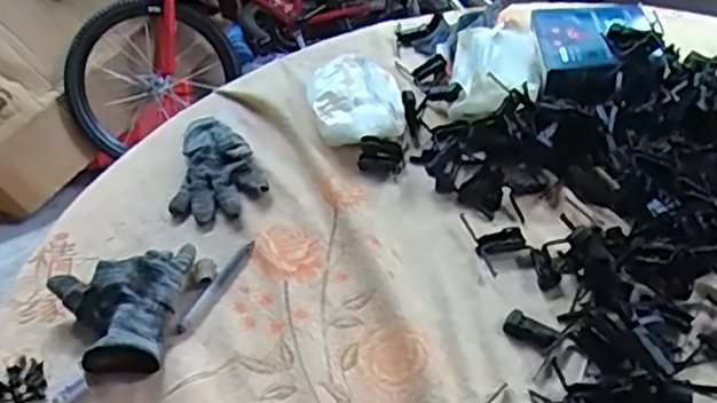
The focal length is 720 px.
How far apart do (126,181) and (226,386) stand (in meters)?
0.323

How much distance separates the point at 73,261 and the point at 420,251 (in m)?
0.354

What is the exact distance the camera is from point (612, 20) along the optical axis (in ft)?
3.019

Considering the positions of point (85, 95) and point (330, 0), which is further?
point (330, 0)

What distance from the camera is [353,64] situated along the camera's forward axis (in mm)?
926

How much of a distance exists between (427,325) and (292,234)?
0.601 ft

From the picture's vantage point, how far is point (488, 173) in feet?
2.542

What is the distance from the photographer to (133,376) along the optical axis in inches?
24.76

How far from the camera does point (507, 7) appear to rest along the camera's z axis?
105.5cm

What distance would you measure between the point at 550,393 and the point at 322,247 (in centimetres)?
26.4

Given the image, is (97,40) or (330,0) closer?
(97,40)

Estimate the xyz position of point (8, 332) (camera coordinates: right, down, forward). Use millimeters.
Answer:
(-329, 123, 678)

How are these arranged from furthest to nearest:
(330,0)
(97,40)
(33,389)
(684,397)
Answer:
(330,0) > (97,40) > (33,389) > (684,397)

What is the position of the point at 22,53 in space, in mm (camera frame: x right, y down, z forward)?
(-1070, -472, 2296)

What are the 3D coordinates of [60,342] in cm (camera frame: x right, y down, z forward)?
(-27.5, 13.0, 66.5)

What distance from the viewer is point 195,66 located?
2306 mm

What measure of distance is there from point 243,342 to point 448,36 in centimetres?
54.6

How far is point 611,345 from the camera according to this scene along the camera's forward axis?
0.607m

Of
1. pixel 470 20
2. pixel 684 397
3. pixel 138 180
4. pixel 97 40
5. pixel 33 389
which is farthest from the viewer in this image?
pixel 97 40

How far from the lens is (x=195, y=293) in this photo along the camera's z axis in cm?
69.2

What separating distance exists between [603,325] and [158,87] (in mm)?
1858

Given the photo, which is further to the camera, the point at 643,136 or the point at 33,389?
the point at 643,136

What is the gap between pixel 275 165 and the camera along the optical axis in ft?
2.715
